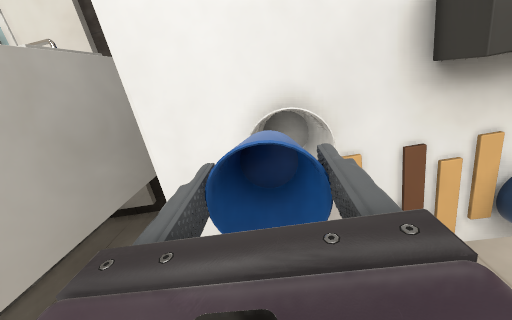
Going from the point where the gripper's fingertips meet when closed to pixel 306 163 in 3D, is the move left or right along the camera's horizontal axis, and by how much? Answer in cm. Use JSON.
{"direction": "right", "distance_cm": 3.3}

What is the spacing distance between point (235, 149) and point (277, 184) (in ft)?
0.322

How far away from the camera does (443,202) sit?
355mm

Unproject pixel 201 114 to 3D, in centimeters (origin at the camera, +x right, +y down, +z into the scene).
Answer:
(-8.1, -6.7, 33.9)

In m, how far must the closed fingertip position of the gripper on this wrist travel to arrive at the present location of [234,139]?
0.173

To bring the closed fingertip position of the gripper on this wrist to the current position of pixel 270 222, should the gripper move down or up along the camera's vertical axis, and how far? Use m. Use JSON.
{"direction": "down", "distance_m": 0.045}

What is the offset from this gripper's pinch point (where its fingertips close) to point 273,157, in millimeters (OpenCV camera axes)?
(8, -8, 30)

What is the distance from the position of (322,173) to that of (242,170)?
0.321 ft

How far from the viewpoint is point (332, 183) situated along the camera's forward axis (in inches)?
5.39

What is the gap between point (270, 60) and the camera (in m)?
0.308

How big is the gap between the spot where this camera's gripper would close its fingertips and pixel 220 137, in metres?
0.180

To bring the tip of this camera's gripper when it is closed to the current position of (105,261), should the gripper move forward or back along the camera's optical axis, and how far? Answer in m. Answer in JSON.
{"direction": "back", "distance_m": 0.110}

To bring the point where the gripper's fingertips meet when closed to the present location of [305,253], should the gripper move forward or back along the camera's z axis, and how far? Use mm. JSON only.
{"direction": "back", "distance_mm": 124}

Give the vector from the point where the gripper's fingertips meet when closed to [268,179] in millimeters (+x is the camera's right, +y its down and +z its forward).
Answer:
(3, 13, 38)

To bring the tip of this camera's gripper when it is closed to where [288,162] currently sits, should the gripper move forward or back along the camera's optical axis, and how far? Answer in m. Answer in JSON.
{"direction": "forward", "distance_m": 0.031}

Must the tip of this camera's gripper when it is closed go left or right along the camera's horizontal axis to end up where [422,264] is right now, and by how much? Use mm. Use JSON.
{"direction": "right", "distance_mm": 29}

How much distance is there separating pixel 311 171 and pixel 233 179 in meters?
0.067

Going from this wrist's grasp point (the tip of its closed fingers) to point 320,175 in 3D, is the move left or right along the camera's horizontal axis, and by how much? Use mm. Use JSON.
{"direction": "right", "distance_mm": 34}

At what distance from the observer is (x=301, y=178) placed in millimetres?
204

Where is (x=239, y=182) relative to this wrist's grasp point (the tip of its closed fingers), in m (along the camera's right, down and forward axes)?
(-0.024, 0.015, 0.025)
